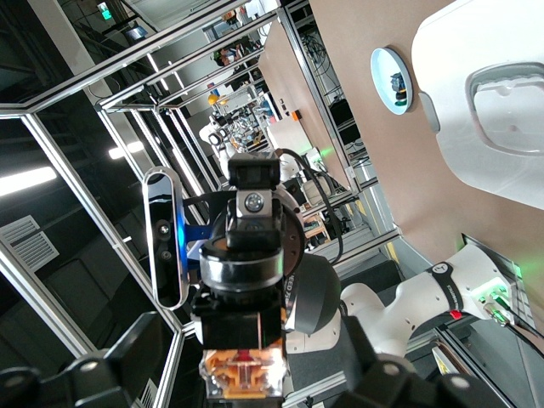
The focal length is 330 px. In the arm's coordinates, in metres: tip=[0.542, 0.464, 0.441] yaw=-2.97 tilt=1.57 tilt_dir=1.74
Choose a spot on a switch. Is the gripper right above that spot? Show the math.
Switch: at (242, 374)
Where the gripper would land: (286, 308)
Offset right in the image ≈ 0.013 m, after correcting for the viewing angle (in raw pixels, the point is left of the landing spot)
Offset up in the image ≈ 0.016 m, after correcting for the viewing angle (in raw pixels, the point is below the landing spot)
Image right, in the arm's axes = (cos(yaw), sin(yaw)) = (cos(-2.97), sin(-2.97)) = (-0.985, -0.171)
Image up, in the arm's axes = (-sin(yaw), cos(yaw)) = (0.171, -0.985)
Move = offset right × image right + offset up × image up = 0.013 × (-0.985, -0.171) + 0.016 × (0.171, -0.985) = (-0.010, -0.018) m
New position = tip + move = (0.542, 0.464) + (-0.010, -0.018) = (0.532, 0.446) m
Distance to move = √((-0.010)² + (-0.018)²) = 0.021 m
Lined up (within 0.02 m)? 0.021 ≥ 0.02, so no
